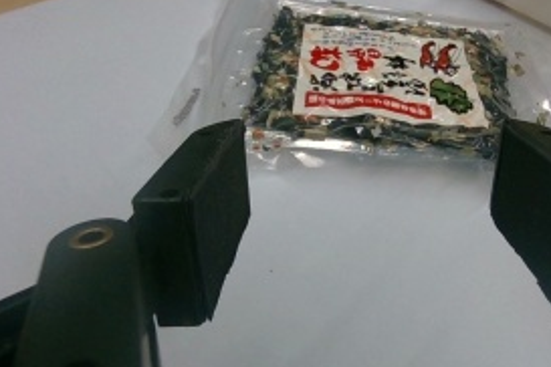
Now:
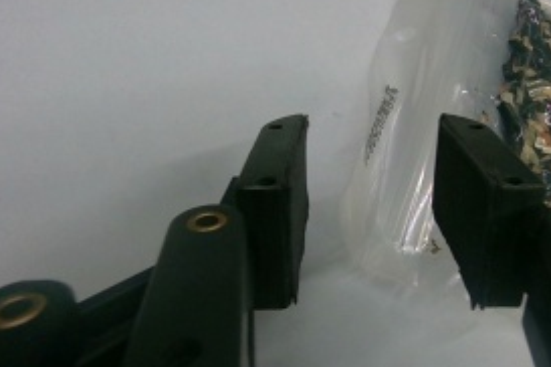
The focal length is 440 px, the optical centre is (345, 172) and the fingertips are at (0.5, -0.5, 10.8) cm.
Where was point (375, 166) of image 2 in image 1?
[184, 125]
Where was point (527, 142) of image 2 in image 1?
[268, 87]
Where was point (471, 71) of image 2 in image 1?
[236, 65]
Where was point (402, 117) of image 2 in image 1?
[202, 100]
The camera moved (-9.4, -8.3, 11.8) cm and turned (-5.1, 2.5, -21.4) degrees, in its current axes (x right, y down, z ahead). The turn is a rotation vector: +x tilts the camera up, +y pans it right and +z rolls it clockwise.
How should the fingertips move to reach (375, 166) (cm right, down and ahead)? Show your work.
In image 1: (184, 125)
Lens distortion: small
Without the rotation = (184, 125) rotated by (5.1, -2.5, 21.4) degrees = (196, 23)
Parallax in x = 196 - 375 = -179 px
Pixels from centre = 196 - 345 = -149 px
Depth = (focal length · move right - pixels from centre · move ahead) / parallax = (440 · (-9.4) - (-149) · 11.8) / (-179) = (-4136 - (-1758.2)) / (-179) = -2377.8 / (-179) = 13.3 cm
Right of the camera = (x - centre x) · depth / focal length = (375 - 345) · 13.3 / 440 = 0.9 cm
Down from the camera = (y - centre y) · depth / focal length = (166 - 172) · 13.3 / 440 = -0.2 cm
Offset = (right, down, depth) - fingertips = (0.9, -0.2, 13.3) - (0.5, -0.5, 10.8) = (0.4, 0.3, 2.5) cm
Would closing now pinch that exact spot? no
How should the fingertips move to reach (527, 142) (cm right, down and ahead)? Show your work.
In image 1: (268, 87)
Lens distortion: small
Without the rotation = (268, 87) rotated by (5.1, -2.5, 21.4) degrees = (291, 19)
Parallax in x = 291 - 527 = -236 px
Pixels from centre = 291 - 345 = -54 px
Depth = (focal length · move right - pixels from centre · move ahead) / parallax = (440 · (-9.4) - (-54) · 11.8) / (-236) = (-4136 - (-637.2)) / (-236) = -3498.8 / (-236) = 14.8 cm
Right of the camera = (x - centre x) · depth / focal length = (527 - 345) · 14.8 / 440 = 6.1 cm
Down from the camera = (y - centre y) · depth / focal length = (142 - 172) · 14.8 / 440 = -1.0 cm
Offset = (right, down, depth) - fingertips = (6.1, -1.0, 14.8) - (0.5, -0.5, 10.8) = (5.6, -0.5, 4.0) cm
Would closing now pinch that exact spot? no
